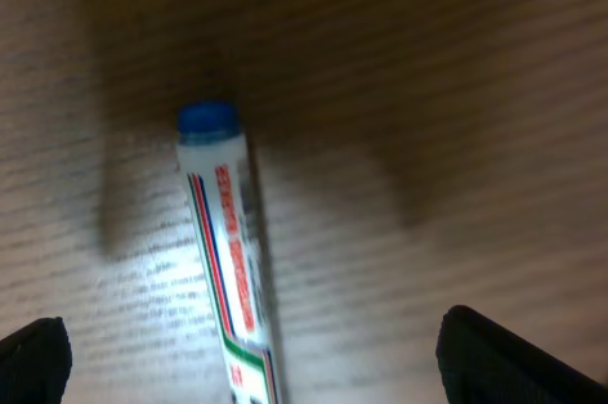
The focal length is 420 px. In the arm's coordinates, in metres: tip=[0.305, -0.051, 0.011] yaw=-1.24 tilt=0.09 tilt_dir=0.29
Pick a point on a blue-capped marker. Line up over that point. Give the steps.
Blue-capped marker: pixel (211, 144)
Where the gripper would land: (245, 324)
Offset right in the image ≈ -0.007 m
Offset up in the image ≈ 0.046 m
Image right, in the arm's axes = (cos(yaw), sin(yaw)) = (cos(-1.24), sin(-1.24)) = (0.325, -0.946)
Image up, in the arm's axes = (-sin(yaw), cos(yaw)) = (0.946, 0.325)
Move = offset right * image right + offset up * image up = -0.007 * (0.325, -0.946) + 0.046 * (0.946, 0.325) = (0.041, 0.022) m
New position = tip + move = (0.305, -0.051) + (0.041, 0.022) = (0.346, -0.029) m
Length of the move = sqrt(0.041^2 + 0.022^2) = 0.047 m
Lined up already (within 0.02 m)? 0.047 >= 0.02, so no
